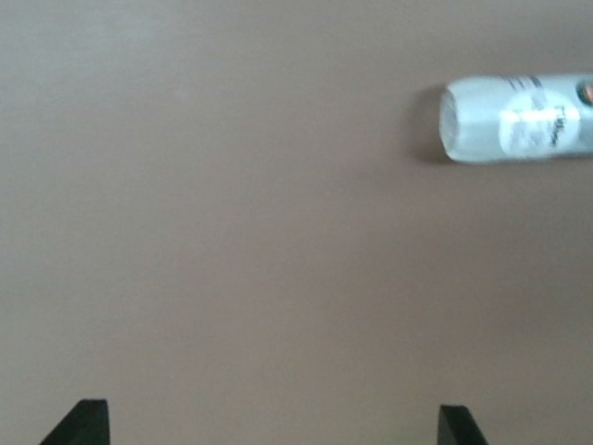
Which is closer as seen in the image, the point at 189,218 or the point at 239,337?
the point at 189,218

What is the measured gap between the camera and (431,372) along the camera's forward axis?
633 mm

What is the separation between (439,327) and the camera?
61.6cm

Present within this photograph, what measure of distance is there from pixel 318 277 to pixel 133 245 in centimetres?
19.6

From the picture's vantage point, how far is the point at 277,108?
0.539 metres

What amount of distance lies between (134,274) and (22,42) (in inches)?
9.72

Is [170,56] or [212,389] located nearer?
[170,56]

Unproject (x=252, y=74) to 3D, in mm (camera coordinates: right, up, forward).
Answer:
(-41, 140, 528)

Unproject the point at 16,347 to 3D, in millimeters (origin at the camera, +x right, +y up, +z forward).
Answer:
(-308, -138, 617)

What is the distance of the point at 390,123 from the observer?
54.4 centimetres

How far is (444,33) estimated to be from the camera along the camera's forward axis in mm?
518

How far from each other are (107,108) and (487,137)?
1.157 feet

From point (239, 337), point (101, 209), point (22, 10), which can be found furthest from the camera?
point (239, 337)

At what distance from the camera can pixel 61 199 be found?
22.23 inches

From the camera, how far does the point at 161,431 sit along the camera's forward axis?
654mm

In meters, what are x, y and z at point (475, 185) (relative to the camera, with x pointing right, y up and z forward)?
(0.183, 0.038, 0.565)

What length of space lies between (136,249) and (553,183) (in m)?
0.436

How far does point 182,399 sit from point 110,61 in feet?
1.231

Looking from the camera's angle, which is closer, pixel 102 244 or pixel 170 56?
pixel 170 56

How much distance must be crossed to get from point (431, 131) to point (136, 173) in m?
0.295

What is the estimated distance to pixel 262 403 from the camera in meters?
0.644

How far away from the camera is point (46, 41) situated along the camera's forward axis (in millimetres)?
517

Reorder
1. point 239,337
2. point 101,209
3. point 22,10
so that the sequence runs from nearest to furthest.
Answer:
point 22,10 → point 101,209 → point 239,337
